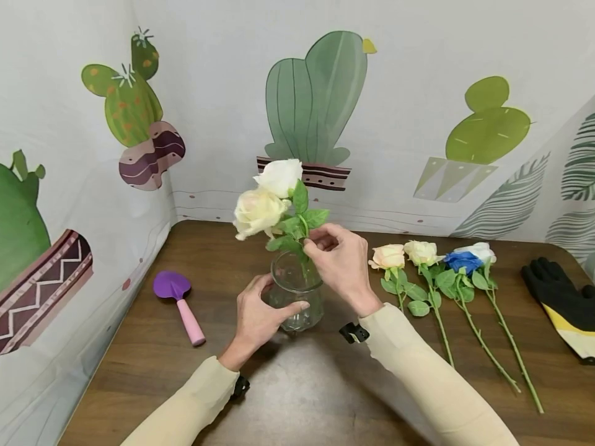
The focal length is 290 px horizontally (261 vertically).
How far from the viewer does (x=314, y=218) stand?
17.36 inches

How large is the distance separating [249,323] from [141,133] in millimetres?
385

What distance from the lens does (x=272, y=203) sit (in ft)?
1.279

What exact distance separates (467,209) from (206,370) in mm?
625

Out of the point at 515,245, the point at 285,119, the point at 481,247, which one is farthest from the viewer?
the point at 515,245

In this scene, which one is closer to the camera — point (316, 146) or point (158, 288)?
point (316, 146)

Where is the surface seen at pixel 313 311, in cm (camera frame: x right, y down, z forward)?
(3.1, 18.8, 55.9)

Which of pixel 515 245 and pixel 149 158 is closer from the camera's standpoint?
pixel 149 158

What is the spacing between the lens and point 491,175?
572mm

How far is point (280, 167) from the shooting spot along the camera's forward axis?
15.64 inches

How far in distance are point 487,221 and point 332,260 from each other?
19.57 inches

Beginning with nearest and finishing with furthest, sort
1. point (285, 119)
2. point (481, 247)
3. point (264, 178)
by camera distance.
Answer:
1. point (264, 178)
2. point (285, 119)
3. point (481, 247)

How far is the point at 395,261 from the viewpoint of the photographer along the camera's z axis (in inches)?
25.46

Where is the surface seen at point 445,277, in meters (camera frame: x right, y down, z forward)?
(0.321, 0.132, 0.646)

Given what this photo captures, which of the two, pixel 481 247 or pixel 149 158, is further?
pixel 481 247

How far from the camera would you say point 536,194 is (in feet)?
2.025

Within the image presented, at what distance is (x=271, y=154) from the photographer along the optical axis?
561mm

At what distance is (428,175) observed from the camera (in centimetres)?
58.7

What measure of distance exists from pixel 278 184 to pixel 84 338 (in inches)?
17.19

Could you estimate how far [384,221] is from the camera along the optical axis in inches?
28.20

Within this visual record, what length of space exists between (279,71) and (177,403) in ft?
1.806

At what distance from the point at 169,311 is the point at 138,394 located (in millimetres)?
163

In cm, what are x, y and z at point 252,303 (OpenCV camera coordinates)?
(-7.1, 14.2, 46.0)
